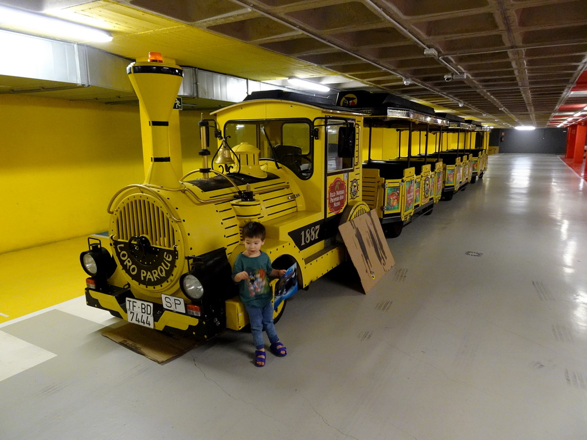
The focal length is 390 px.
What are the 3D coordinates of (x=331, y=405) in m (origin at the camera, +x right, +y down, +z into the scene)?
(0.29, 1.40, 2.93)

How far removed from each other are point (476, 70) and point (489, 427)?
669cm

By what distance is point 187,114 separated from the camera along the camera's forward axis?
1045 cm

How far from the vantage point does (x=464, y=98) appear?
40.0 ft

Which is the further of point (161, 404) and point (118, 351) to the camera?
point (118, 351)

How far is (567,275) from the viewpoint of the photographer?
224 inches

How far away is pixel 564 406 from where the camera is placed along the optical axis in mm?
2904

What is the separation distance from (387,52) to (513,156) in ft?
123

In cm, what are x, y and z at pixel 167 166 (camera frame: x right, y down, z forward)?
(-117, -49, 359)

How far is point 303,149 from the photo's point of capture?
4820 mm

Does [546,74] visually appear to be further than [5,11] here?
Yes

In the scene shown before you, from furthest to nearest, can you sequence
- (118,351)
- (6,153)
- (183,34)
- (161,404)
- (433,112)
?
1. (433,112)
2. (6,153)
3. (183,34)
4. (118,351)
5. (161,404)

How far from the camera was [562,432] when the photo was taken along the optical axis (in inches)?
104

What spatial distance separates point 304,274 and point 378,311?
996 mm

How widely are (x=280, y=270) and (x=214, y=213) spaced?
83cm

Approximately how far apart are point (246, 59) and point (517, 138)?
4438 centimetres

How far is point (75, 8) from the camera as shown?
4457mm

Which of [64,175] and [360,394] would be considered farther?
[64,175]

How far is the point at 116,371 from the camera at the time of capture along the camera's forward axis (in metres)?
3.38

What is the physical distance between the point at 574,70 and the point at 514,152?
41.1 meters

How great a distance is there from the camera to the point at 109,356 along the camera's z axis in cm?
361

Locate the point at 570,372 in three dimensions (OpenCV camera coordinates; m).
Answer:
(2.37, 1.31, 3.34)

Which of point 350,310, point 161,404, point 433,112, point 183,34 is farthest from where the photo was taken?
point 433,112
